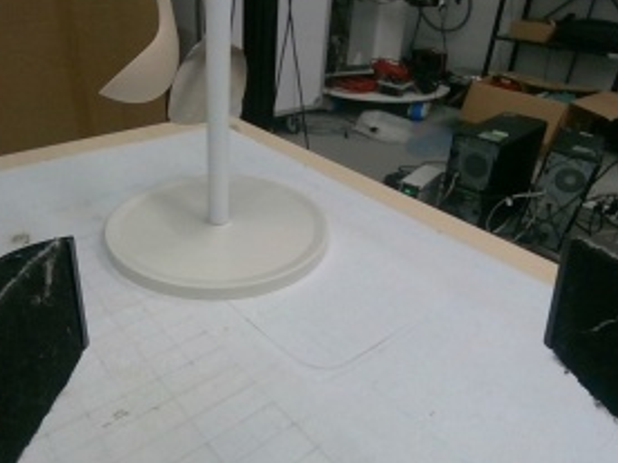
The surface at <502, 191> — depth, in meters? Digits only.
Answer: 1.74
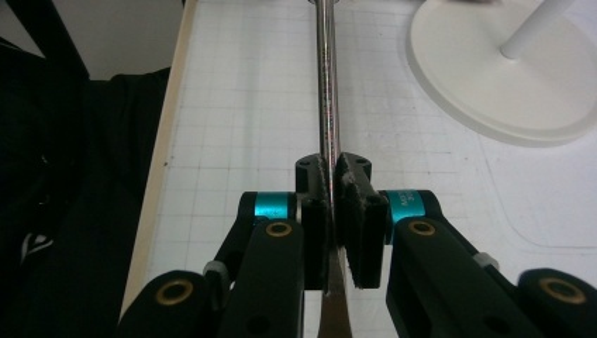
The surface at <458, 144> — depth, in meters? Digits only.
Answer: 0.27
